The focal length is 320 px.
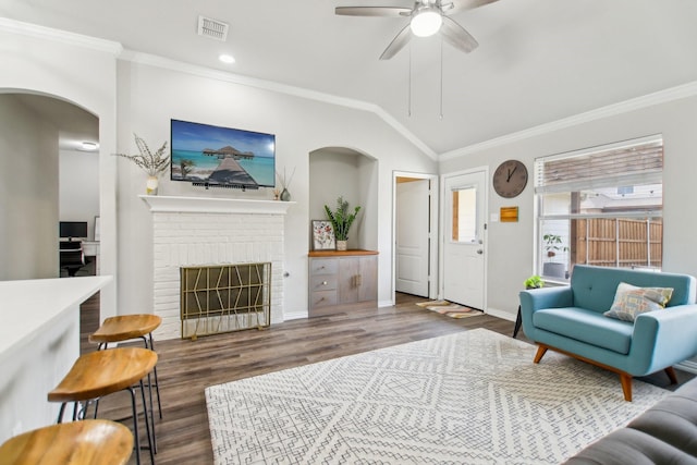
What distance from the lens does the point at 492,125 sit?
421 centimetres

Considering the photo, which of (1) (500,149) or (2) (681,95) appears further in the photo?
(1) (500,149)

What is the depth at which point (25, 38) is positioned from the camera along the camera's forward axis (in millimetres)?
2953

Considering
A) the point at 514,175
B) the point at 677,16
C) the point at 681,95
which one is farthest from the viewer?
the point at 514,175

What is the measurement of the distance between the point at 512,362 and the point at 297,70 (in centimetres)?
382

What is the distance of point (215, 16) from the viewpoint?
2848 mm

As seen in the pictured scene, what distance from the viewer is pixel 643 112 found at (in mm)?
3059

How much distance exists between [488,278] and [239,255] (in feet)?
11.2

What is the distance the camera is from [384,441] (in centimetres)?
182

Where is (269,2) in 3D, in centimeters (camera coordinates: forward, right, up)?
(267, -66, 192)

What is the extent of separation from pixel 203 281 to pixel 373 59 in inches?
123

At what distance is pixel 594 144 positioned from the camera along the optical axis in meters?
3.43

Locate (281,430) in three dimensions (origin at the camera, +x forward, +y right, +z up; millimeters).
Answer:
(1920, -403, -1192)

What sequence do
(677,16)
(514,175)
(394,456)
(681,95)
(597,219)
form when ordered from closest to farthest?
(394,456), (677,16), (681,95), (597,219), (514,175)

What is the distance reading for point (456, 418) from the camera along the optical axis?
204 cm

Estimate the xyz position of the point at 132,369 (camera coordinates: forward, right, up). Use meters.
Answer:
(1.34, -0.90, -0.57)

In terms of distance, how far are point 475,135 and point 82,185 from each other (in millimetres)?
8273

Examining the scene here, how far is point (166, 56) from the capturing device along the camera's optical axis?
11.4 ft

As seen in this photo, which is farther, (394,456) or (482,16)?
(482,16)

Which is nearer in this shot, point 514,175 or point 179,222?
point 179,222

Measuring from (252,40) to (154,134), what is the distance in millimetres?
1471

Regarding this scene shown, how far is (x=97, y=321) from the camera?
4164 mm

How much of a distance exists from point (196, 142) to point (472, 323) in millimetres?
3967
